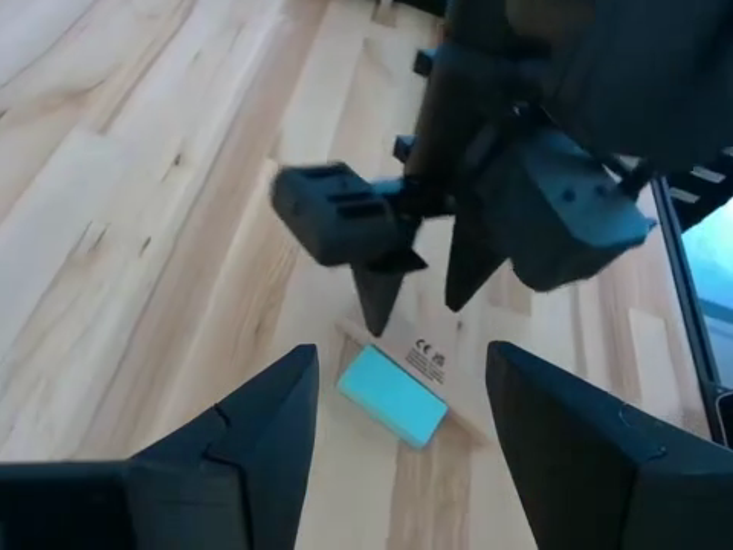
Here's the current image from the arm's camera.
If I'm looking through this camera, how far away is the surface at (67,384)?
approximately 25.6 cm
what depth is the surface at (443,312) at
approximately 35.0 cm
Please determine how far apart the surface at (106,446) and the surface at (257,25) are.
approximately 39.2 cm
How far do you reckon the surface at (326,258) is from the surface at (600,181)?
approximately 11.1 cm
How far is the surface at (208,60) from where the picture was taken?
approximately 42.0 cm
Check which of the surface at (600,181) and the surface at (106,446) is farther from the camera.
the surface at (106,446)
